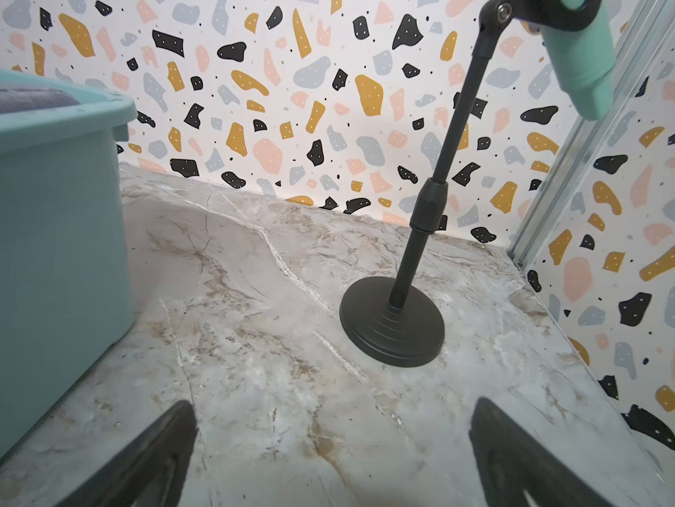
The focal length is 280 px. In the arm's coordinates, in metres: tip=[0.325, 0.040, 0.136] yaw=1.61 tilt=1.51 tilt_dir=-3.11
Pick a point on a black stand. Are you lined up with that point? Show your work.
Black stand: pixel (392, 326)
Spot straight below the gripper: below the picture
Gap right in the picture ≈ 0.074 m
Gap up in the picture ≈ 0.153 m
Picture right, in the arm's axes = (cos(yaw), sin(yaw)) = (cos(1.61), sin(1.61)) = (-0.039, 0.999)
Picture up, in the arm's axes = (-sin(yaw), cos(yaw)) = (-0.999, -0.039)
Move = gap right * picture right + gap up * picture up = 0.074 * (-0.039, 0.999) + 0.153 * (-0.999, -0.039) = (-0.156, 0.068) m
New position = tip + move = (0.325, 0.040) + (-0.156, 0.068) = (0.169, 0.108) m
Distance to move = sqrt((-0.156)^2 + 0.068^2) = 0.170 m
Lined up (within 0.02 m)? 0.170 >= 0.02, so no
